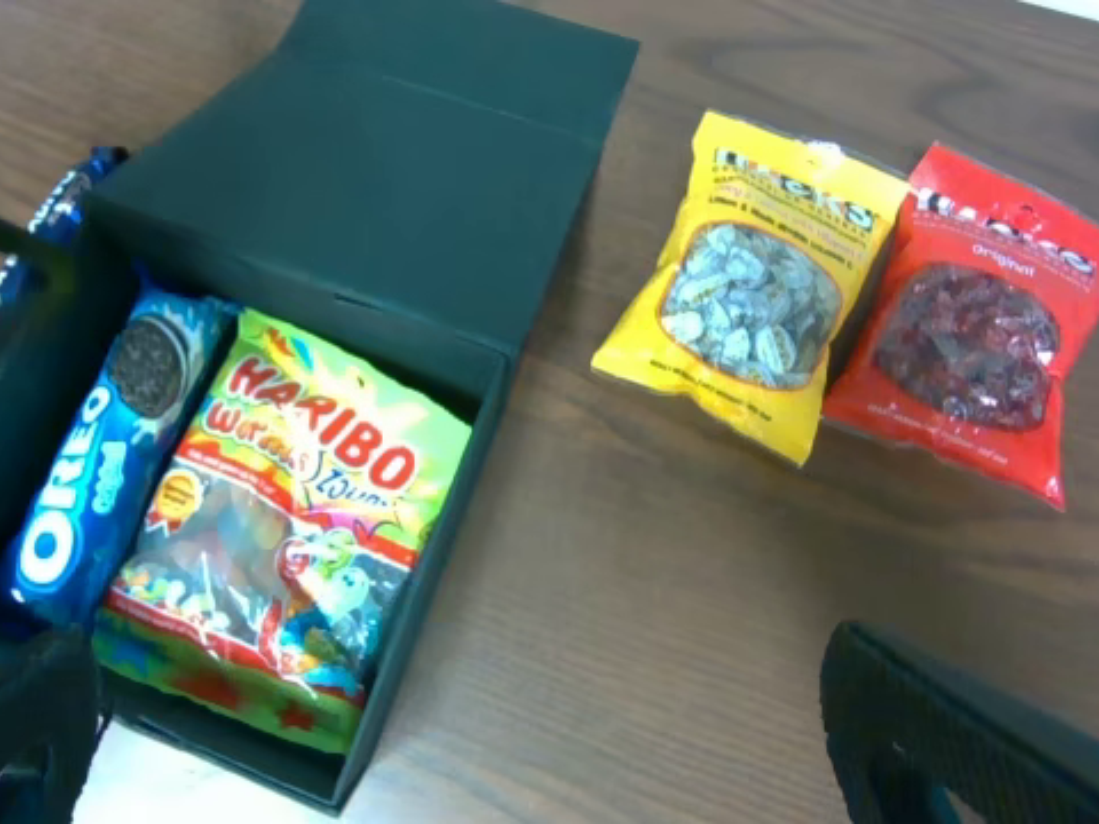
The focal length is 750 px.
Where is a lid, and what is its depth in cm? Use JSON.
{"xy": [376, 170], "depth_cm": 36.9}
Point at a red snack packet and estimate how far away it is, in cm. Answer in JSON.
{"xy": [1001, 278], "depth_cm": 35.7}
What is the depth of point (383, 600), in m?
0.341
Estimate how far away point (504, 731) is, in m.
0.334
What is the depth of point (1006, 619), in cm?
34.5
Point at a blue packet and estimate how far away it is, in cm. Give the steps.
Pixel: (72, 545)
Edges: (34, 615), (197, 299)
Size in the image = √((197 − 34)² + (615 − 299)²) = 356 px
Real size ≈ 15.4 cm
Distance = focal length × real size / size in the image = 750 × 15.4 / 356 = 32.4 cm
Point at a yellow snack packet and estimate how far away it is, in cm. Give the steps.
Pixel: (726, 328)
Edges: (668, 237), (846, 318)
Size in the image = √((846 − 668)² + (318 − 237)²) = 196 px
Real size ≈ 9.4 cm
Distance = focal length × real size / size in the image = 750 × 9.4 / 196 = 36.0 cm
